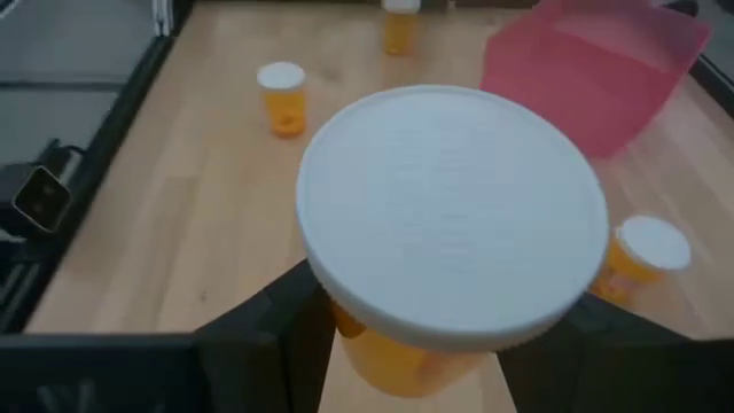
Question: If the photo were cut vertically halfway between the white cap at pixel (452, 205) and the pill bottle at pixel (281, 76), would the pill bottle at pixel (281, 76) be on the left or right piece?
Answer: Left.

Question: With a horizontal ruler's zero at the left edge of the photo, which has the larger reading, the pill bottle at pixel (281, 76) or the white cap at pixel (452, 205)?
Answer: The white cap.

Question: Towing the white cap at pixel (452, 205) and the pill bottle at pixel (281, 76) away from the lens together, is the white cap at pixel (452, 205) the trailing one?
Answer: Yes.

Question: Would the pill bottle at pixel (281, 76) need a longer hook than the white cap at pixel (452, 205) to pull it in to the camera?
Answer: Yes.

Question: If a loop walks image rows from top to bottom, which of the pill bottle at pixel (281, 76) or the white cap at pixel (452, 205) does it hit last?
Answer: The white cap.

